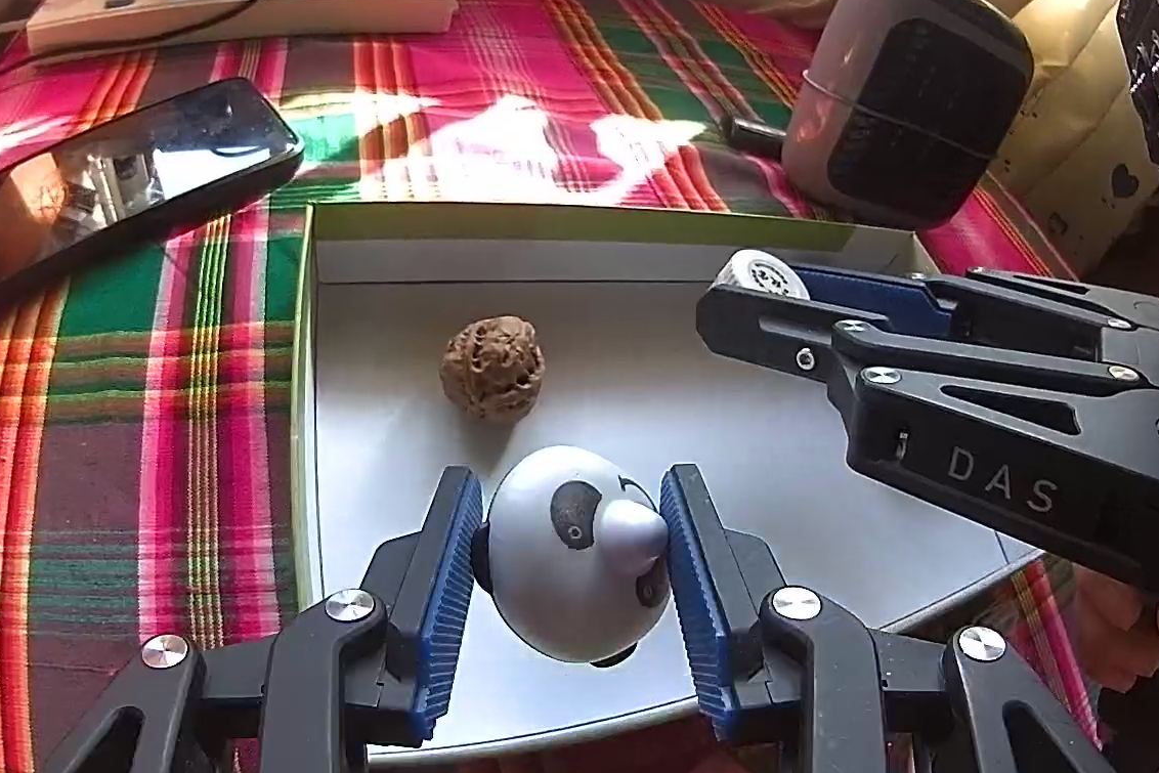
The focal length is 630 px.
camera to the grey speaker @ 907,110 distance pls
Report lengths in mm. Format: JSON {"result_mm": 251}
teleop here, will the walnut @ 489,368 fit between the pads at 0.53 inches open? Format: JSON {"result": false}
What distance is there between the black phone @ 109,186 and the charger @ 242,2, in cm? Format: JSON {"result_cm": 14}
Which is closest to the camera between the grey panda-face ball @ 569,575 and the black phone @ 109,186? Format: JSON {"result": "grey panda-face ball"}
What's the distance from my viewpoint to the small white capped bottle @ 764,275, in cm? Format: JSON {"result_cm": 17}
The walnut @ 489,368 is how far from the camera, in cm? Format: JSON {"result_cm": 16}
